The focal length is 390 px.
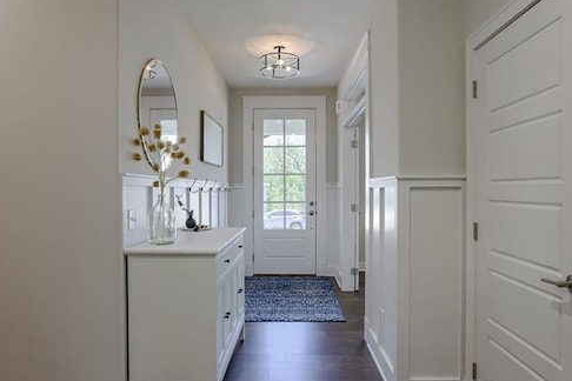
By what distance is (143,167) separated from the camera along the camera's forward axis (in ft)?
7.33

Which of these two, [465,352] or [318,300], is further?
[318,300]

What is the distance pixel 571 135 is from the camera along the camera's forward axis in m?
1.32

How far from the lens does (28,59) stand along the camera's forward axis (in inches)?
76.0

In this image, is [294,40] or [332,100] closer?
[294,40]

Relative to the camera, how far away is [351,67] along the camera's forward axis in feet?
12.7

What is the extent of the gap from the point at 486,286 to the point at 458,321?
0.32 meters

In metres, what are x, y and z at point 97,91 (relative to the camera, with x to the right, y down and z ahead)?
(-0.93, -0.49, 1.92)

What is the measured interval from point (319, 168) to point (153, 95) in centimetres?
311

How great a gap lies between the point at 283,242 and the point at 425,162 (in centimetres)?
339

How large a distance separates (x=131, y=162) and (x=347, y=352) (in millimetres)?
1967

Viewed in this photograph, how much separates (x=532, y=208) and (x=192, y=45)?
280 cm

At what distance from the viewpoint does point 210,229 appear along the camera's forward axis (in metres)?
3.03

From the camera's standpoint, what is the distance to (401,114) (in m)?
2.10

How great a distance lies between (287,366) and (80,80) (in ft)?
6.90

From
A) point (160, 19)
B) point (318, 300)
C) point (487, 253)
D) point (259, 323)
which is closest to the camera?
point (487, 253)

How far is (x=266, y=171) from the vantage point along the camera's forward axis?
5.26 metres

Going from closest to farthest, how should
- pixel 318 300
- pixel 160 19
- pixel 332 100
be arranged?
pixel 160 19 → pixel 318 300 → pixel 332 100

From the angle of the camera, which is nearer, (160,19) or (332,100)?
(160,19)

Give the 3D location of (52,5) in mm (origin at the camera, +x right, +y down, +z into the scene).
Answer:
(-1158, -920, 1926)

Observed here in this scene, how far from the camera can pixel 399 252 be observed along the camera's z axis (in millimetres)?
2116

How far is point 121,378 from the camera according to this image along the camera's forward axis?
1.94m

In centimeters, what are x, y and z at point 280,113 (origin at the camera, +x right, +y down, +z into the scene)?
(-7, -105, 523)
